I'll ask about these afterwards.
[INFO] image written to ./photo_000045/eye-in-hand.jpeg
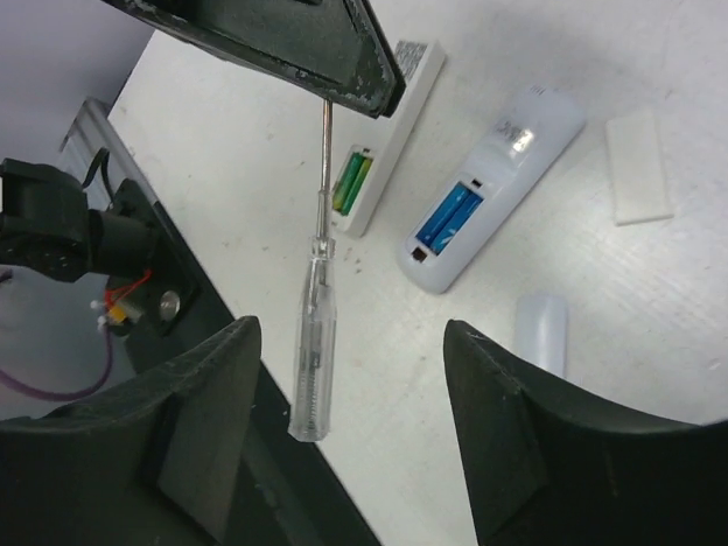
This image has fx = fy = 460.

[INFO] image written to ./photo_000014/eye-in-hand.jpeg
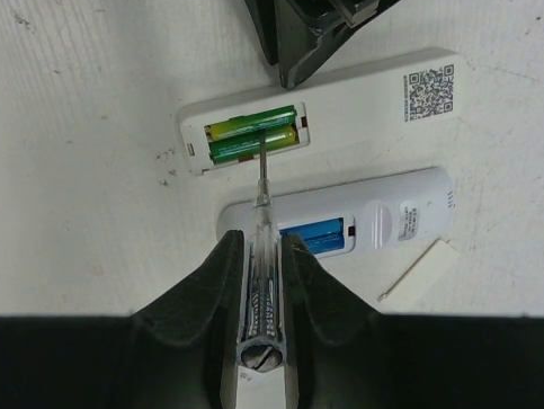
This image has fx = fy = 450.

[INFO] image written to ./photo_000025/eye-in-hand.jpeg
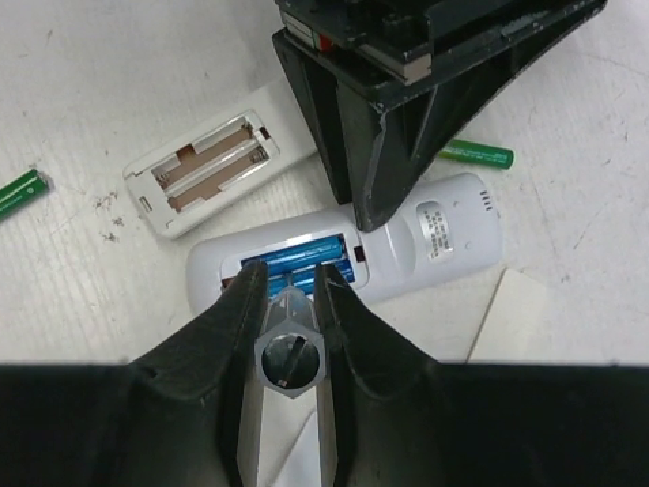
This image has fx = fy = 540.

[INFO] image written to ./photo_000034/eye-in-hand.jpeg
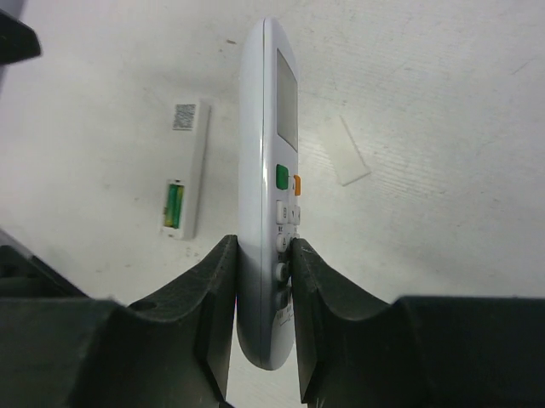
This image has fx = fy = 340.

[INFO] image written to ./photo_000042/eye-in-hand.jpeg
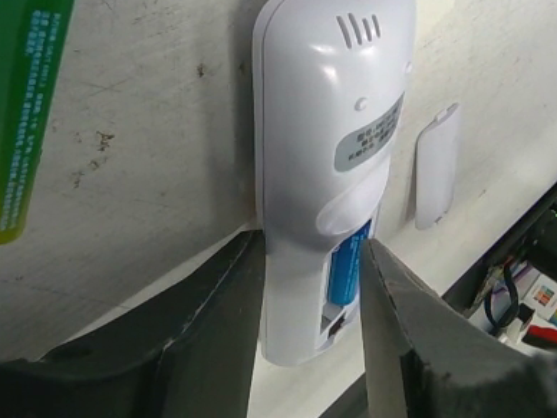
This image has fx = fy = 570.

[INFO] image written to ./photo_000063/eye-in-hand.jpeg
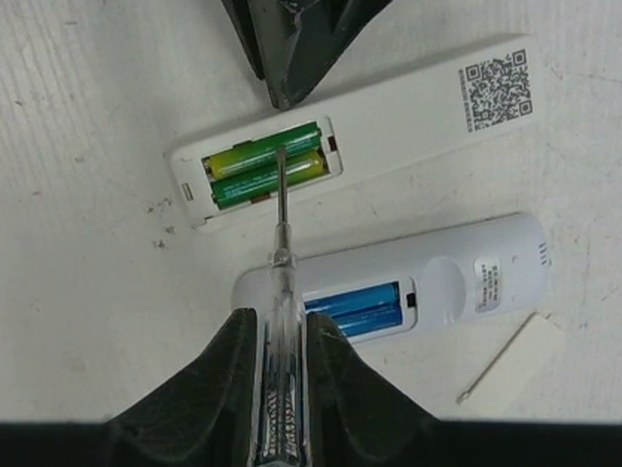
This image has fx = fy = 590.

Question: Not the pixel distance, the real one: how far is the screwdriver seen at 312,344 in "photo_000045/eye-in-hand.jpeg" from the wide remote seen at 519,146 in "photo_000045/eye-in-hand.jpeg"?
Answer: about 18.5 cm

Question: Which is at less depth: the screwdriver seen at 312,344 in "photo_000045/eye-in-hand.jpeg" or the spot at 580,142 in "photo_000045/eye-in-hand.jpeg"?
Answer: the screwdriver seen at 312,344 in "photo_000045/eye-in-hand.jpeg"

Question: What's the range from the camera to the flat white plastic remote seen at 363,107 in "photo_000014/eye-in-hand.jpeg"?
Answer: about 22.4 cm

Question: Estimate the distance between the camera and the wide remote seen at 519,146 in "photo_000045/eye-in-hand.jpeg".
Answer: about 26.8 cm

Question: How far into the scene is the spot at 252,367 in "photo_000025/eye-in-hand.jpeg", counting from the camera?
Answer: about 9.3 cm

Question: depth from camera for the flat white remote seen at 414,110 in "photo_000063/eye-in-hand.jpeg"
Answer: about 24.6 cm

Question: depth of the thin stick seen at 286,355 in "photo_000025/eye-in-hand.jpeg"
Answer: about 10.6 cm

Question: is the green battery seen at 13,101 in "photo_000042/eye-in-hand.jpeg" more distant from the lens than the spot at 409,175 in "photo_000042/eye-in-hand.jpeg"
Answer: no

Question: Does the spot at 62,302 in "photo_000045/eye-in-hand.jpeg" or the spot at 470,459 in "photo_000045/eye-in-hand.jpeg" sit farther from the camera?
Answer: the spot at 62,302 in "photo_000045/eye-in-hand.jpeg"

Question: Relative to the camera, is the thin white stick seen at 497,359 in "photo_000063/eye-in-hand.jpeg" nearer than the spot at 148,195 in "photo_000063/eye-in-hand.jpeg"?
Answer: no

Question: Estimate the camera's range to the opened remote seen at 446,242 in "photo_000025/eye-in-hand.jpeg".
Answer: about 23.7 cm

